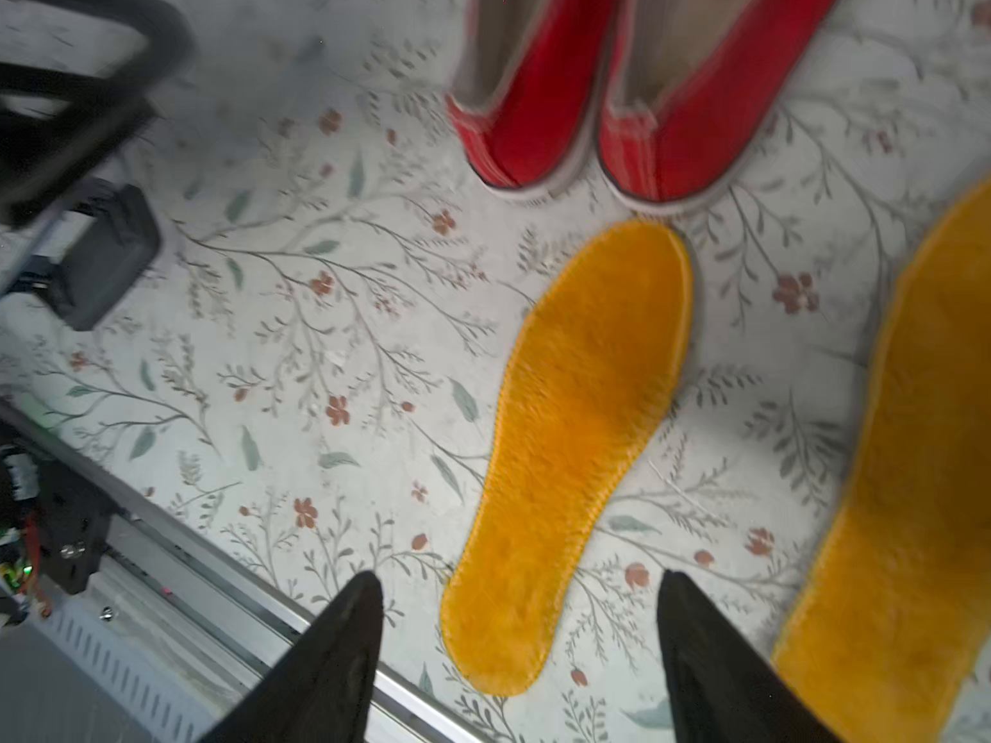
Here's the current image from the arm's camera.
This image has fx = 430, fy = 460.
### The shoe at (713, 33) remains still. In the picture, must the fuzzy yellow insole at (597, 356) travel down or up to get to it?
Up.

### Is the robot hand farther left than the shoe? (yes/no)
Yes.

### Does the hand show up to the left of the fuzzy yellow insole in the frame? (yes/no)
Yes.

